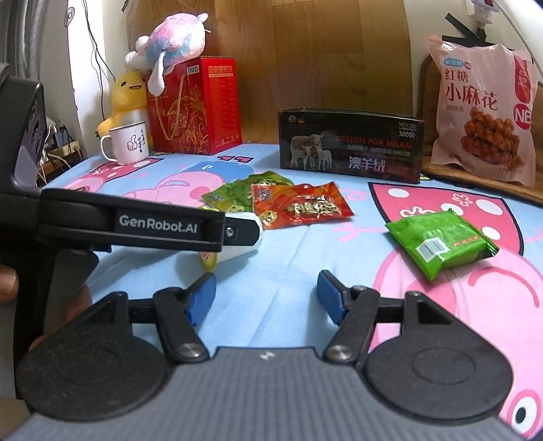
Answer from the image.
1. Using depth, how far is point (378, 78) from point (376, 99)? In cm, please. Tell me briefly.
~4.3 centimeters
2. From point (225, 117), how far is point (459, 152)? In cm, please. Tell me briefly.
43.6 centimeters or so.
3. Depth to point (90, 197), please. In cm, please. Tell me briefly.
Its depth is about 7.4 centimeters.
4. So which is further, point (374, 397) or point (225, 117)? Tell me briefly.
Probably point (225, 117).
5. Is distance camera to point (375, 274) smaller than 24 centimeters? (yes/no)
Yes.
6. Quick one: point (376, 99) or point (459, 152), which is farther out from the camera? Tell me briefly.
It would be point (376, 99).
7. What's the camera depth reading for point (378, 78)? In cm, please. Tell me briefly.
The depth is 37.8 centimeters.
